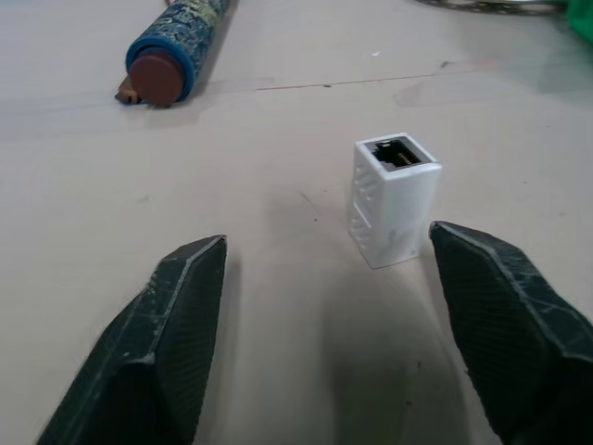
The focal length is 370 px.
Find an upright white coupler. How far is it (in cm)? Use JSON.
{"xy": [393, 197], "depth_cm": 9.6}
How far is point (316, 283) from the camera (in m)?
0.109
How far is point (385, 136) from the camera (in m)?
0.102
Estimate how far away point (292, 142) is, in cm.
16.0
